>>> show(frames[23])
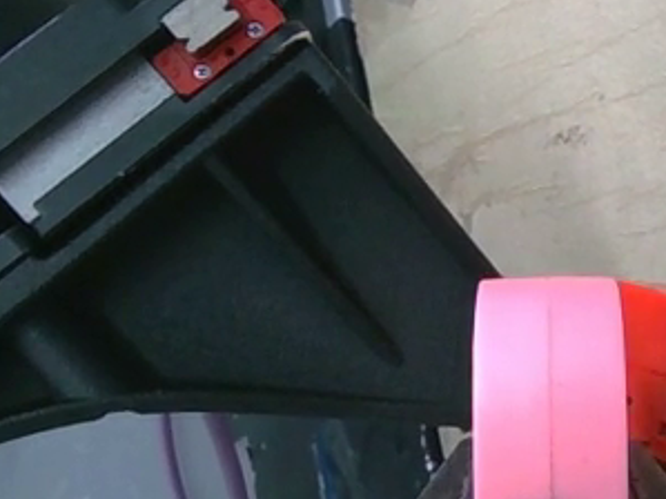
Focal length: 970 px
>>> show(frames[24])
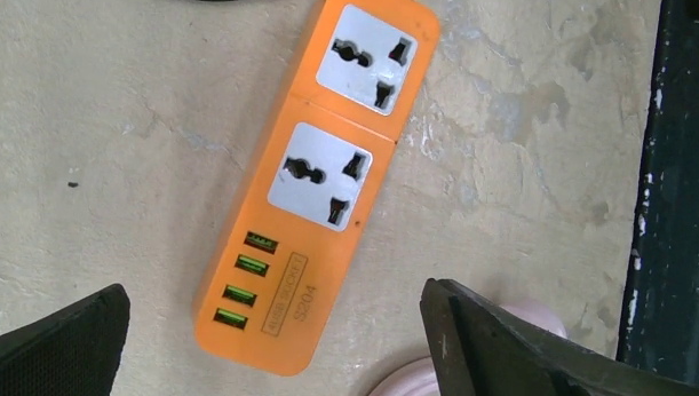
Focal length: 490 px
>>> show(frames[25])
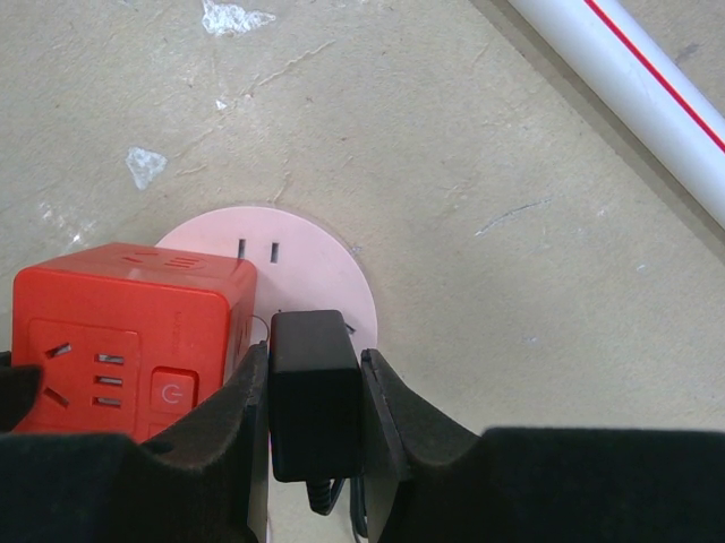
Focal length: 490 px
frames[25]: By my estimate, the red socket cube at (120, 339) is 13 cm from the camera.
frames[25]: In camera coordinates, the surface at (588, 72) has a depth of 20 cm.
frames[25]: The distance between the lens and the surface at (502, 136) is 22 cm.
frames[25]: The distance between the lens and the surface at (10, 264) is 21 cm.
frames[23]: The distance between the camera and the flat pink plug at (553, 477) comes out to 10 cm.
